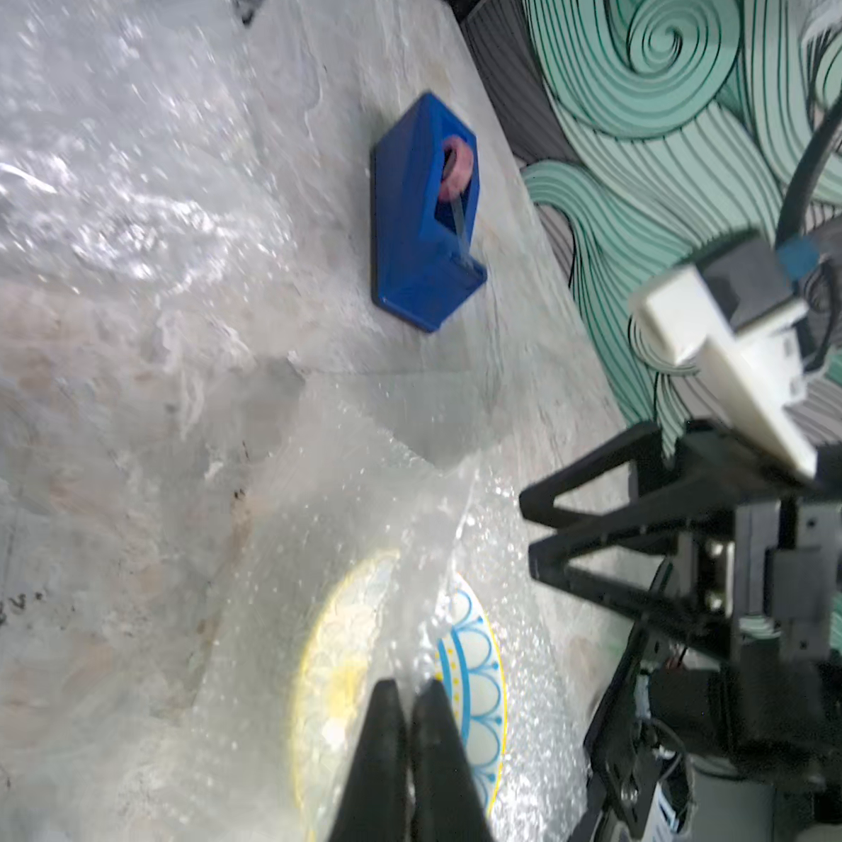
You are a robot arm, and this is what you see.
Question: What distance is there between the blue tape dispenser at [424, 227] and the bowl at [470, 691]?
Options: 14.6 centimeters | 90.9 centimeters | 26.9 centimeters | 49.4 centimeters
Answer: 26.9 centimeters

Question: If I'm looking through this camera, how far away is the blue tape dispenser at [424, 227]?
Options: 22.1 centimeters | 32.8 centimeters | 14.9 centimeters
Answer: 32.8 centimeters

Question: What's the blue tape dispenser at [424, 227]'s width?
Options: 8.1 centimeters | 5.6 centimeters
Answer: 8.1 centimeters

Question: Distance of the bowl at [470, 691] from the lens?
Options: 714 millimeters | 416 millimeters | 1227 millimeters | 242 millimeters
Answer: 242 millimeters

